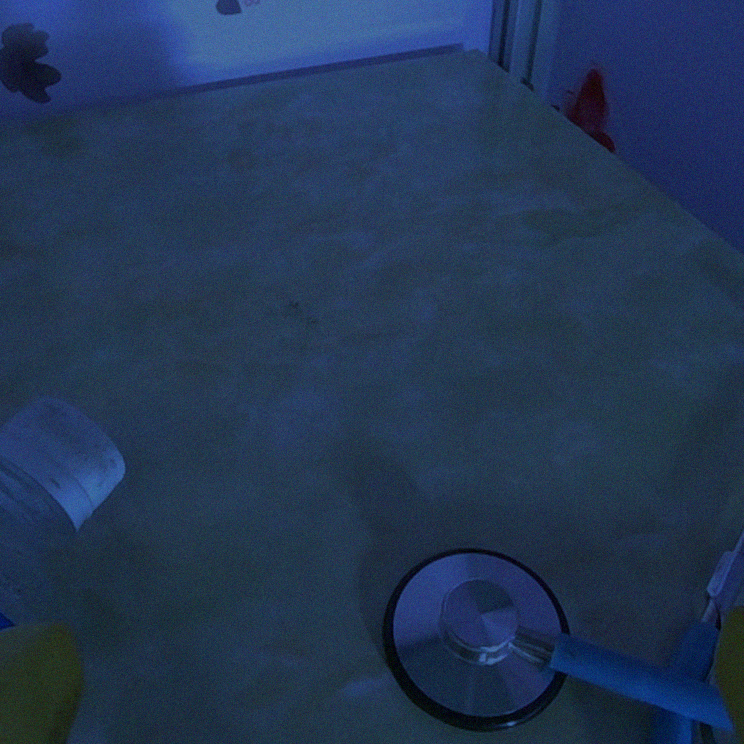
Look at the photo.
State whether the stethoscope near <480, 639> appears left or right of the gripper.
Right, no doubt.
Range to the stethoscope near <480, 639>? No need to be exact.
Looks like 15cm.
